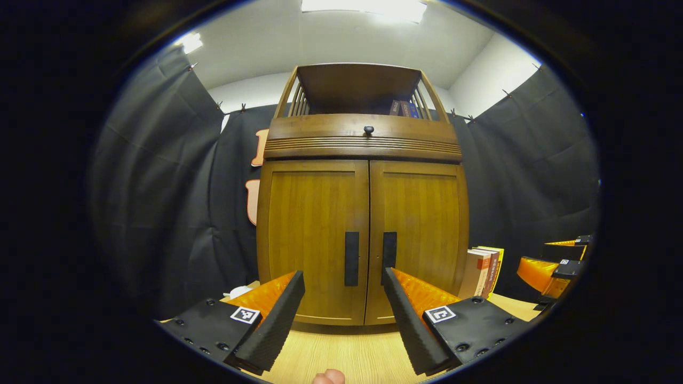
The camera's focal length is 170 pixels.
What depth does the camera see point 316,231 at? Report lengths in inches. Use a full sentence. -> Seen from the camera, point 316,231 lies at a depth of 15.9 inches.
Point 296,233 — depth? Report lengths in inches. Use a full sentence. -> The estimated depth of point 296,233 from the camera is 15.9 inches.
Point 418,245 is less than 30 inches from camera, true? -> Yes.
Estimate depth: point 341,234. Report lengths in inches. Use a full sentence. -> The distance from the camera to point 341,234 comes out to 15.8 inches.
